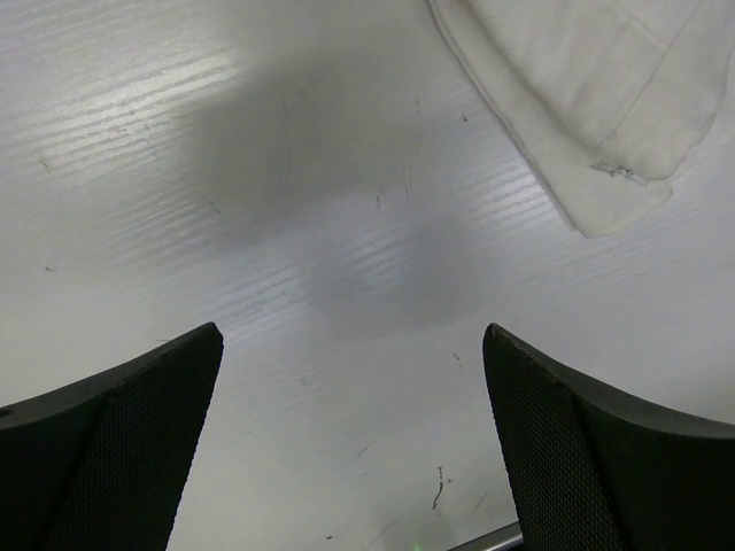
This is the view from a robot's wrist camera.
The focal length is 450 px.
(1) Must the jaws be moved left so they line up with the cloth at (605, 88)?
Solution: No
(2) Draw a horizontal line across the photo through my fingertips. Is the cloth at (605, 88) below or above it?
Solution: Above
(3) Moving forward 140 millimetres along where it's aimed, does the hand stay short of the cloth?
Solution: No
